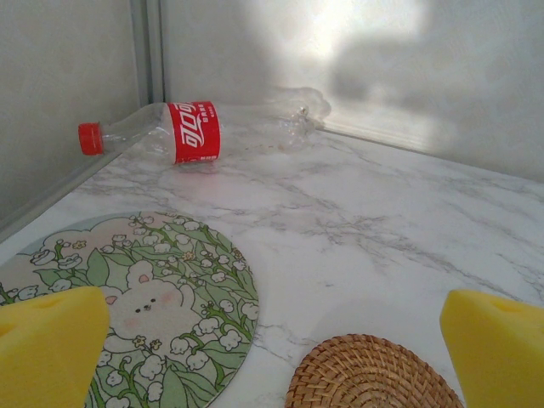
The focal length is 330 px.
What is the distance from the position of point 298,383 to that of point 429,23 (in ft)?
1.320

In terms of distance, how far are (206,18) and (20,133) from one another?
0.878ft

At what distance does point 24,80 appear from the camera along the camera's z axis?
0.291 metres

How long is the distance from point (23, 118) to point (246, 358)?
0.288 metres

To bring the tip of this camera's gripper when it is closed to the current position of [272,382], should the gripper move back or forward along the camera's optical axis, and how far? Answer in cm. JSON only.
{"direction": "forward", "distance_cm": 9.5}

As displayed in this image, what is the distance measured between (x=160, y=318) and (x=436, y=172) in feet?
1.225

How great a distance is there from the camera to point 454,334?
89mm

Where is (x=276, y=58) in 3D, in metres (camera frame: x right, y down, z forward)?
(0.008, -0.194, 0.445)

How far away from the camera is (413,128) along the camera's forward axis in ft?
1.491

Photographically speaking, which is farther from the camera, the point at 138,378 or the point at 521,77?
the point at 521,77

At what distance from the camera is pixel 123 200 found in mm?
301

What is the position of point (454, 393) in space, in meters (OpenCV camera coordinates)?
(0.110, 0.114, 0.197)

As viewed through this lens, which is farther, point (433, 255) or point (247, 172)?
point (247, 172)

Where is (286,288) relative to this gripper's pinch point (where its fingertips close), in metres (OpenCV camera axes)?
(0.010, 0.034, 0.151)

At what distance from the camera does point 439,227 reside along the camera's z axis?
33.1 cm

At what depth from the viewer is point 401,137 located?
18.31 inches

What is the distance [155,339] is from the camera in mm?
201

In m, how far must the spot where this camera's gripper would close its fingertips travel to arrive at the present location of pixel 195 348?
0.128

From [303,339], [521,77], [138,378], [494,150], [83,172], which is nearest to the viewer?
[138,378]

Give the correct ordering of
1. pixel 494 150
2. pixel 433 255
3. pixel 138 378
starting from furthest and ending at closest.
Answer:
pixel 494 150 > pixel 433 255 > pixel 138 378

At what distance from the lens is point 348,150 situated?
439mm

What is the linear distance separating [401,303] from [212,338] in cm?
14.1

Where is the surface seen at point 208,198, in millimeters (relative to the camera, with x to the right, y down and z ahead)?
(-60, -4, 320)

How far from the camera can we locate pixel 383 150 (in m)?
0.455

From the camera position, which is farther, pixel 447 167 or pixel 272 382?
pixel 447 167

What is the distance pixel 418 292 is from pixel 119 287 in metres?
0.222

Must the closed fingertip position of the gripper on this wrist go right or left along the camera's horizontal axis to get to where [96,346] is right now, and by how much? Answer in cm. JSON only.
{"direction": "left", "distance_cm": 4.9}
